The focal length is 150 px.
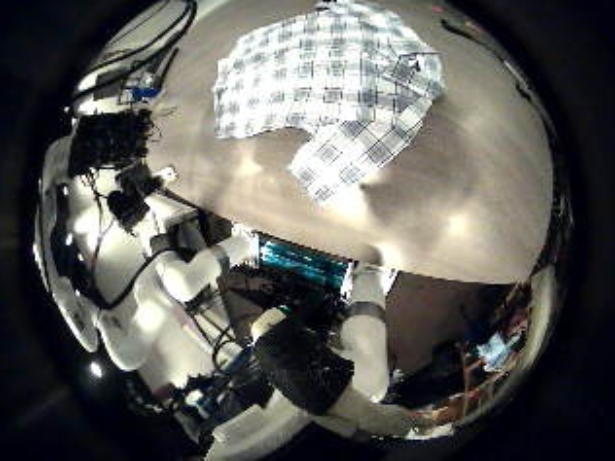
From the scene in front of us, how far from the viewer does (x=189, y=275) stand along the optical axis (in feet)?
0.997

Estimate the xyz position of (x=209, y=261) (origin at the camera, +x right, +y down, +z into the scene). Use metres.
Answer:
(-0.284, 0.092, 0.370)

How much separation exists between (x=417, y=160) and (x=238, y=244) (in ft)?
1.758

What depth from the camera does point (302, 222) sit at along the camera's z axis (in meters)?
0.327

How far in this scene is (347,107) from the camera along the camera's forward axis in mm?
205

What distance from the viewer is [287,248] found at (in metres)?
0.488

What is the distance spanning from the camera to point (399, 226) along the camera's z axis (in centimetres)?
25.2

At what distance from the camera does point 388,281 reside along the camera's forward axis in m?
0.373

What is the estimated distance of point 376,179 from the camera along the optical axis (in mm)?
240

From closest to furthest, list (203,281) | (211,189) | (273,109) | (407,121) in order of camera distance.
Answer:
1. (407,121)
2. (273,109)
3. (203,281)
4. (211,189)

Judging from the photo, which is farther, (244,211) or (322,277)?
(322,277)

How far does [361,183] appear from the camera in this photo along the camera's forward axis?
0.832ft

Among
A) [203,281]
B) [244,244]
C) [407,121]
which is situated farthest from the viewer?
[244,244]

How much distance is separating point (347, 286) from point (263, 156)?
0.430 m

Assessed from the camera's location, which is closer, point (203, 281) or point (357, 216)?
point (357, 216)

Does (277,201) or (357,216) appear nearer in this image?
(357,216)

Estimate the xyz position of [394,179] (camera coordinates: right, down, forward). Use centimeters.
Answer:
(15.4, -8.8, 22.9)

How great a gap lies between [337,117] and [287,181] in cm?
16.4

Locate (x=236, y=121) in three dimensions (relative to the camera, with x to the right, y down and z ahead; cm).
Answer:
(-17.1, -26.4, 27.8)

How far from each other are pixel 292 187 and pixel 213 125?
0.334 m

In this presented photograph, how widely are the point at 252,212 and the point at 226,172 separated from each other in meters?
0.142

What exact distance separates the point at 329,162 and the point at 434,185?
0.653ft

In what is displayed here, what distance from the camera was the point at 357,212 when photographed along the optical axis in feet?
0.902
